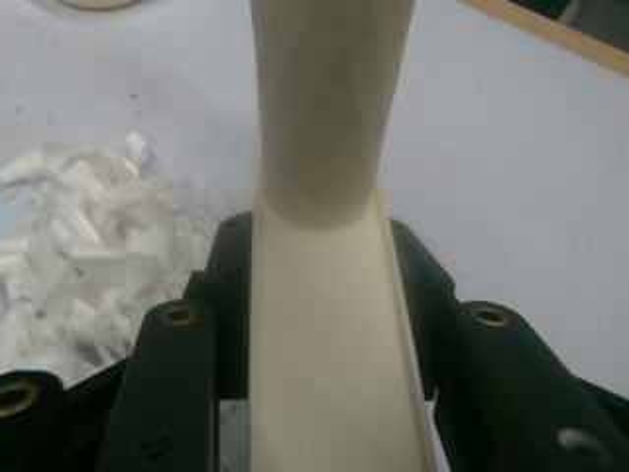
Calculate the distance from the surface at (455, 166) to the scraps at (85, 227). Answer in centimetres. A rough figure will do. Number only. 19
In this picture, how far from the camera is the surface at (492, 335) (centimetres)? A rough figure will do. Number only. 7
How far is the cream handle at (331, 325) from me, looking through this camera (centimetres)? A rough figure will do. Number only. 8
Find the depth of the scraps at (85, 227). Answer in centimetres. A rough figure will do. Number only. 17
Which is nearer in depth, the surface at (307, 117) or the surface at (455, 166)? surface at (307, 117)
